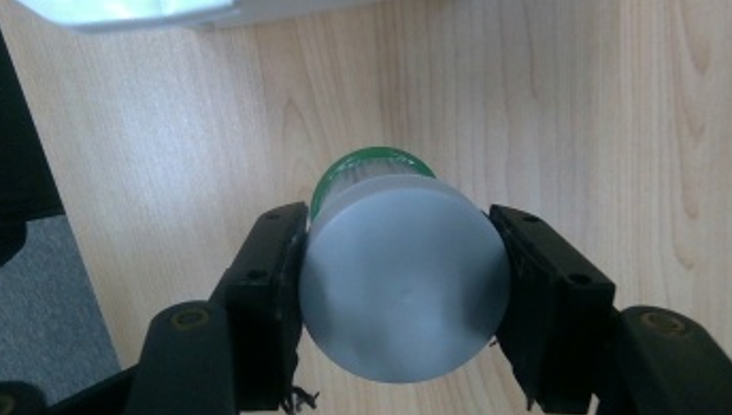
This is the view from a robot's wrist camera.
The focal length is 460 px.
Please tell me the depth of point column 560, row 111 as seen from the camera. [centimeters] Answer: 25.6 cm or so.
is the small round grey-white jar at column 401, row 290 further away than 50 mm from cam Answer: yep
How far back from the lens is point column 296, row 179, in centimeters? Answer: Point column 296, row 179 sits about 24.8 cm away.
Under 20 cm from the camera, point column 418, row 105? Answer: nope
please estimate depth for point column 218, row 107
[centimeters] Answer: 23.4 cm or so.
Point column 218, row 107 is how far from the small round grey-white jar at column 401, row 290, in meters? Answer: I'd say 0.182 m.
